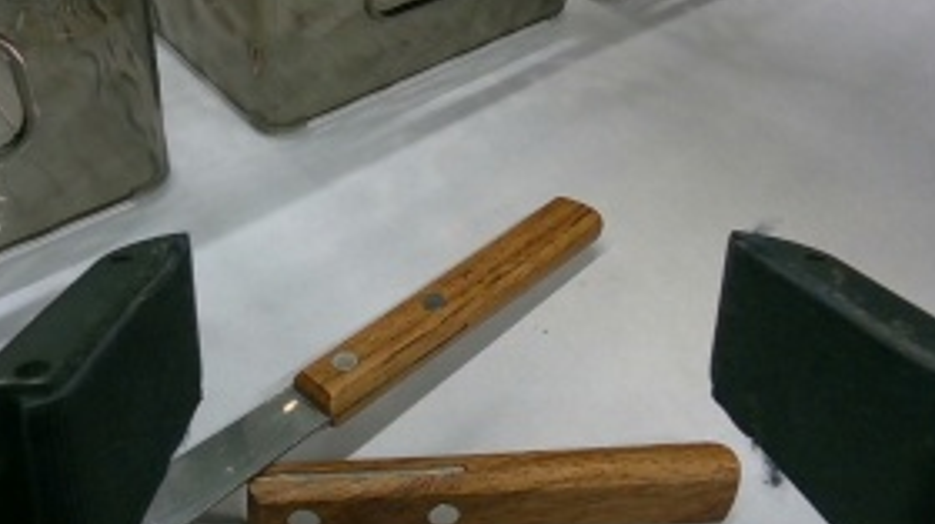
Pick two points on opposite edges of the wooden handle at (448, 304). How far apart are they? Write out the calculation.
Actual size ≈ 1.3 cm
Opposite edges: (434, 284), (465, 327)
Apparent size = √((465 − 434)² + (327 − 284)²) = 53 px
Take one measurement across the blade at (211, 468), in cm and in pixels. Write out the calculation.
Actual size ≈ 1.1 cm
Opposite edges: (196, 448), (228, 491)
Apparent size = √((228 − 196)² + (491 − 448)²) = 54 px
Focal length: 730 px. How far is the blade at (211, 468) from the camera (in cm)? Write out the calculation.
Distance = focal length × actual size / apparent size = 730 × 1.1 / 54 = 14.9 cm
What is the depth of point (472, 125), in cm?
24.1
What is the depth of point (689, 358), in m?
0.18
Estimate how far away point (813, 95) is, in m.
0.28
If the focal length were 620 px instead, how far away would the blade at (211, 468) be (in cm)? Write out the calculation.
Distance = focal length × actual size / apparent size = 620 × 1.1 / 54 = 12.6 cm
